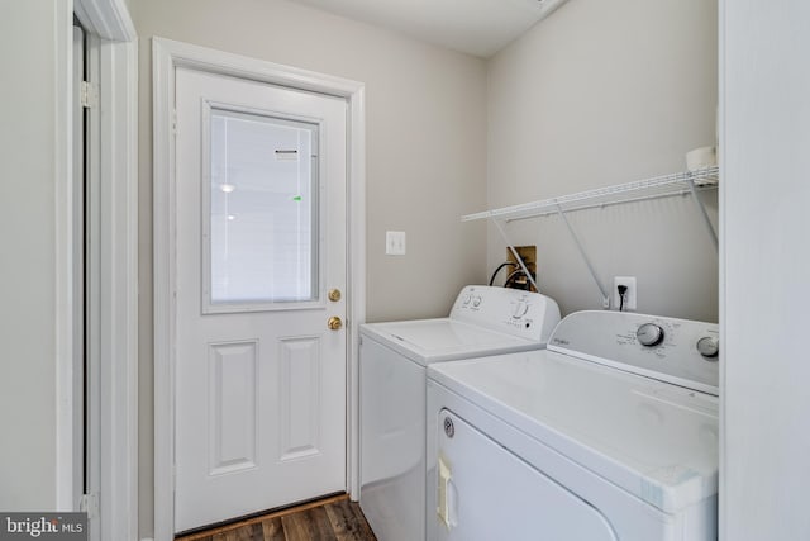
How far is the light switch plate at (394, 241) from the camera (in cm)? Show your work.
Edge pixels: (395, 230), (395, 255)
True size ≈ 13.2 cm
Size in the image = 255 - 230 = 25 px
Focal length ≈ 370 px
Depth = focal length · true size / size in the image = 370 · 13.2 / 25 = 195.4 cm
